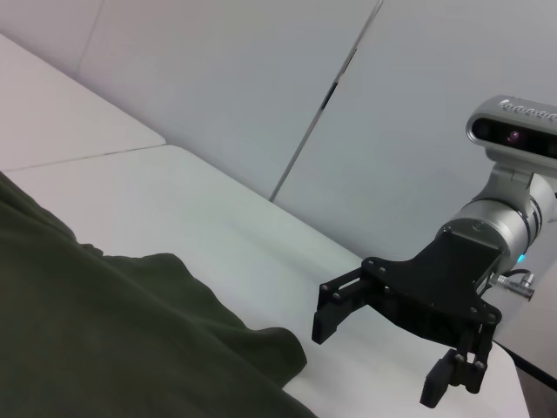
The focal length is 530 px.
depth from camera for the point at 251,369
Somewhere near 388 millimeters.
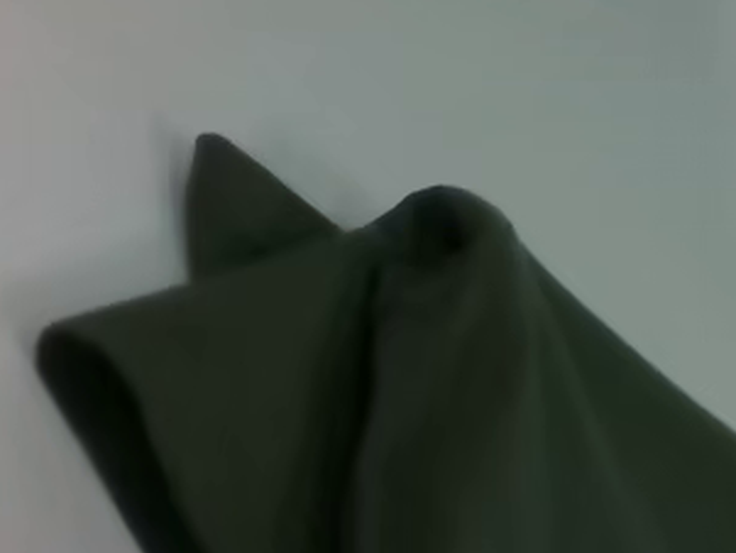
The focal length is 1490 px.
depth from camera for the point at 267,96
Somewhere near 363 millimeters.
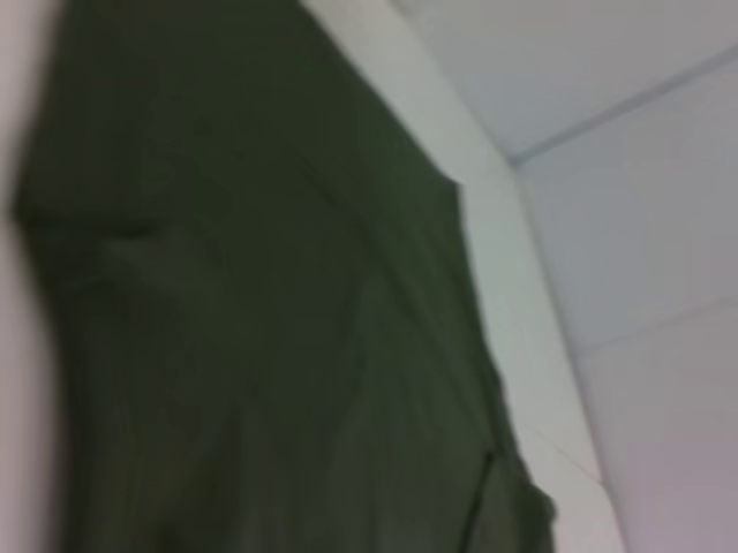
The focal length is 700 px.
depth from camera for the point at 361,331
Somewhere near 485 millimeters.
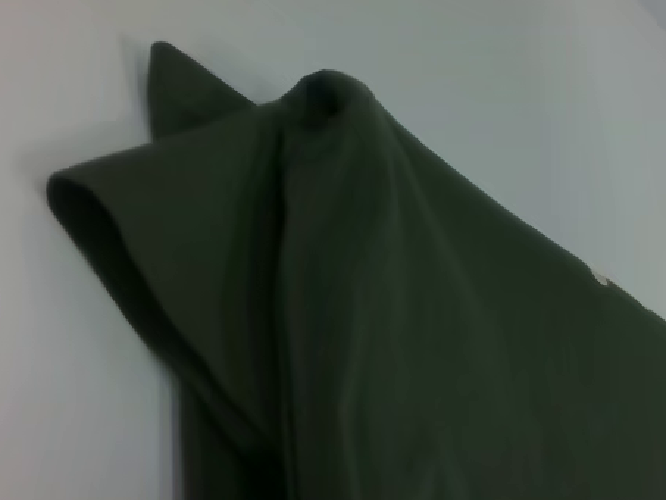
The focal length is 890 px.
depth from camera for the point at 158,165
Somewhere near 256 millimeters.
